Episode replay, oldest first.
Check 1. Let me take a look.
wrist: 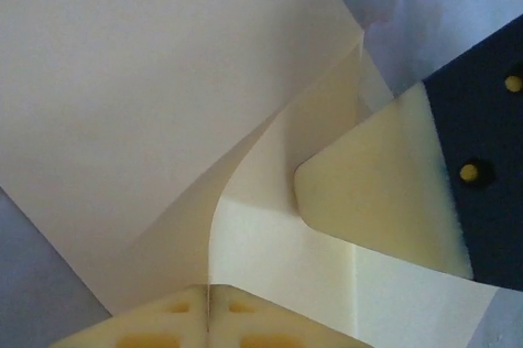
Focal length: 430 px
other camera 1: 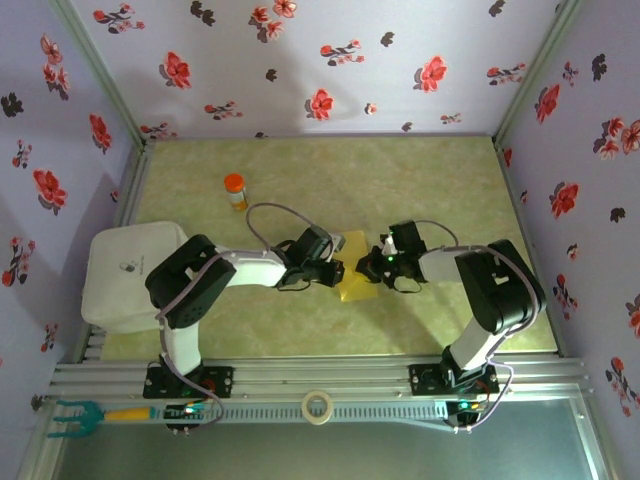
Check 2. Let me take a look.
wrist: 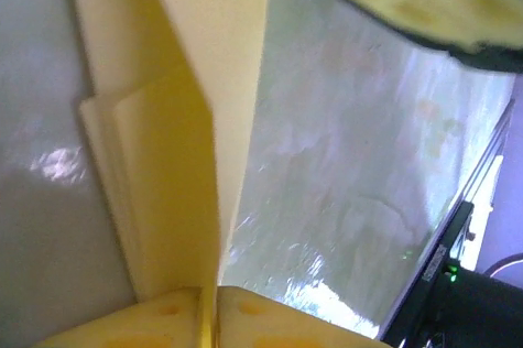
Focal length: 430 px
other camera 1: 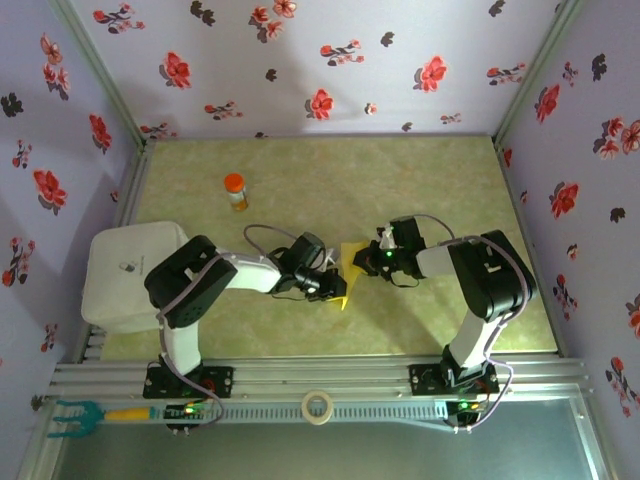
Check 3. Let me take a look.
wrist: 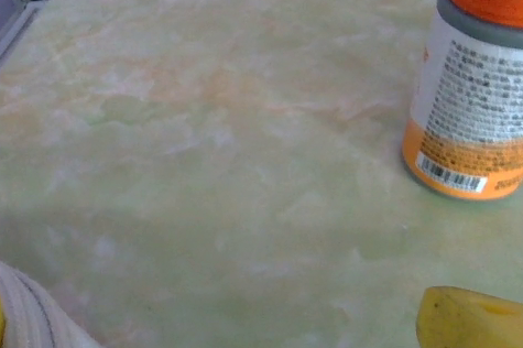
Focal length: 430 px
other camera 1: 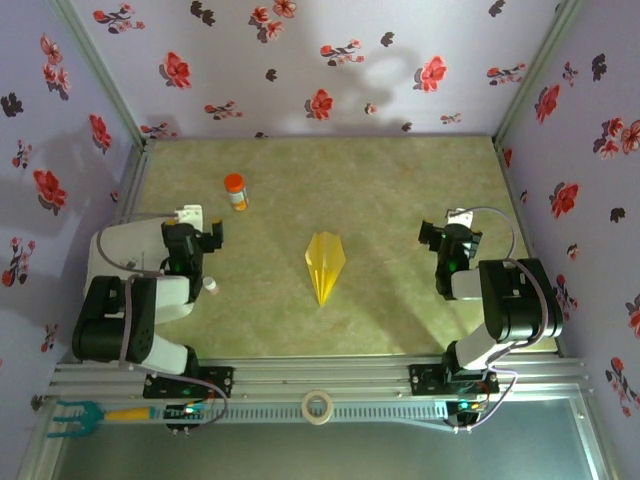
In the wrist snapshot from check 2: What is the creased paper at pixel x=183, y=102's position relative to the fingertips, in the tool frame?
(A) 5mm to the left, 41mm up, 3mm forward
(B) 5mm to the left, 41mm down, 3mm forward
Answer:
A
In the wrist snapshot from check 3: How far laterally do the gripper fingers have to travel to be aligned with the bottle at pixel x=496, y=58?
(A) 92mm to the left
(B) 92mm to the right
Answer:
B
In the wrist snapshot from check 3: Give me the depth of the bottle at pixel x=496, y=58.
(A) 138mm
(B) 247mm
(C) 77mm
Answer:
A
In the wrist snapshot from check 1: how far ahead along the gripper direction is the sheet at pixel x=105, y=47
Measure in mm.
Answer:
22mm.
